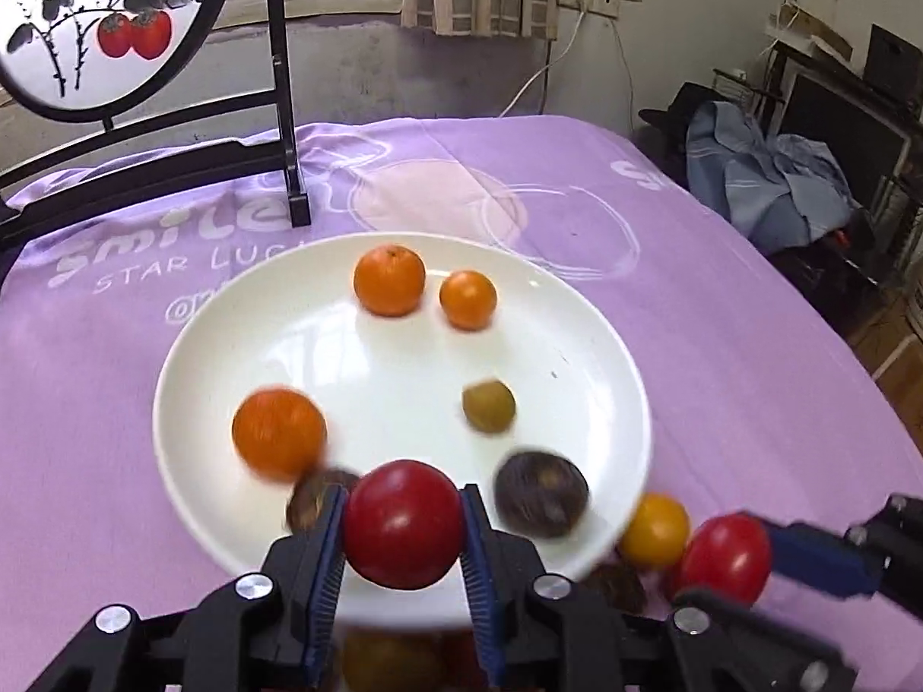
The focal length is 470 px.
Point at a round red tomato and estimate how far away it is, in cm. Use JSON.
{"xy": [404, 523], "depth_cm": 10.2}
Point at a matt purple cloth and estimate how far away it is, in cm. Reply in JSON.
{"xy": [28, 462], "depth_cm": 22.0}
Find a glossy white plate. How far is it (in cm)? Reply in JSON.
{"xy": [598, 371], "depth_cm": 25.4}
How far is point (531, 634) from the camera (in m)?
0.071
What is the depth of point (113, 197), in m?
0.376
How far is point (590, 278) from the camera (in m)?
0.329
